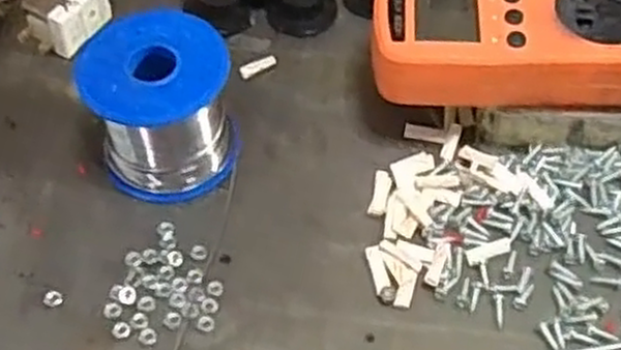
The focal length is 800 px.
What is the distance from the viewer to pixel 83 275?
1.141 ft

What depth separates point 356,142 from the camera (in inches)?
15.29

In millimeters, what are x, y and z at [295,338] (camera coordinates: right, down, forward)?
(-6, 67, 332)

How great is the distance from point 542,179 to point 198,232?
0.530 feet

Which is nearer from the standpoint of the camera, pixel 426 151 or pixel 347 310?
pixel 347 310

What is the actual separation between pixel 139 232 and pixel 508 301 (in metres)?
0.16

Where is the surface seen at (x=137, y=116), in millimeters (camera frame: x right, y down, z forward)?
(-71, -24, 332)

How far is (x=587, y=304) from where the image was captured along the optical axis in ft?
1.09

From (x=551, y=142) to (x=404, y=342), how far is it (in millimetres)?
122

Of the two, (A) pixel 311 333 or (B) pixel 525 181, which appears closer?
(A) pixel 311 333

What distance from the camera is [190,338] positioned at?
0.33 metres

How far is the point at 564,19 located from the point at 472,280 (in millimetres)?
121

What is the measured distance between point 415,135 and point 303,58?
0.250ft

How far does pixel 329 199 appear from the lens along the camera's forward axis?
0.37 meters

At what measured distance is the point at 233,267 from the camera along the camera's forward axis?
1.154 feet

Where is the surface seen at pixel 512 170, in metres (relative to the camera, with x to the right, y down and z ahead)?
(0.096, -0.002, 0.374)

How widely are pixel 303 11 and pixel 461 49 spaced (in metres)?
0.12

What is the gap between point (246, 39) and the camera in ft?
1.40

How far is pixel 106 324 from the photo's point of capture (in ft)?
1.10

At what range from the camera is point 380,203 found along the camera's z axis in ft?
1.20
